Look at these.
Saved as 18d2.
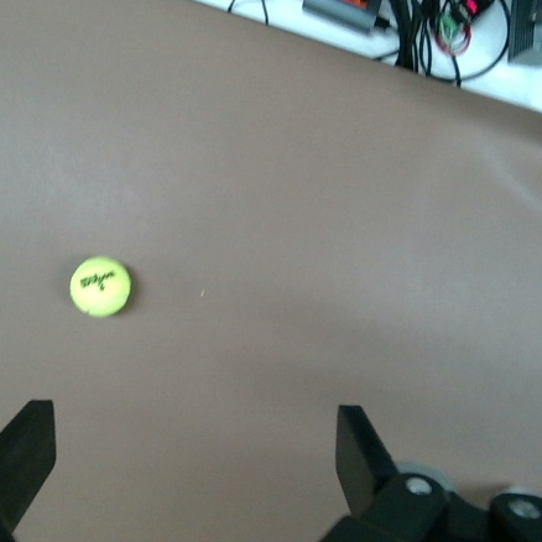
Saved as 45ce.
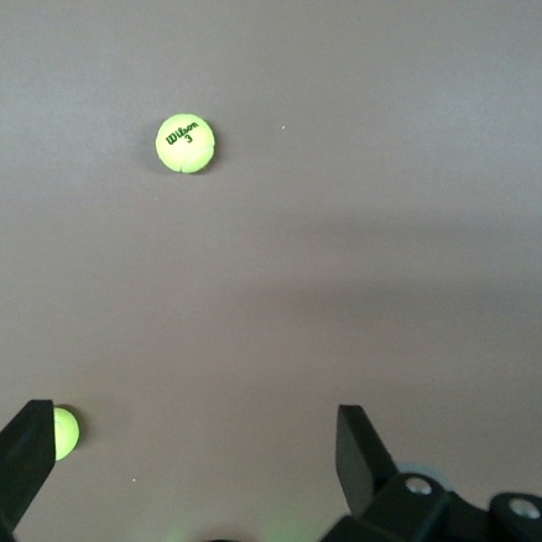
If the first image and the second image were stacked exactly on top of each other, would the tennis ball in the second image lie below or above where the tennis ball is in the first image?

Above

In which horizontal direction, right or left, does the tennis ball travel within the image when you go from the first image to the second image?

Right

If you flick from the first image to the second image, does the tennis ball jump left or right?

Right

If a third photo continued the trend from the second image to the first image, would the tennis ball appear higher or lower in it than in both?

Lower

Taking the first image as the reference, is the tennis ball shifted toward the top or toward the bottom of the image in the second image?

Toward the top

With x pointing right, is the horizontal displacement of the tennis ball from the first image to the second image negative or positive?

Positive

